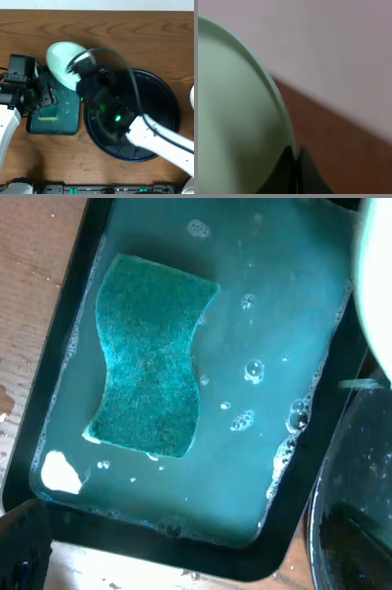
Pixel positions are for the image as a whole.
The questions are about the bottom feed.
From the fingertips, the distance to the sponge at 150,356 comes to 133 millimeters.
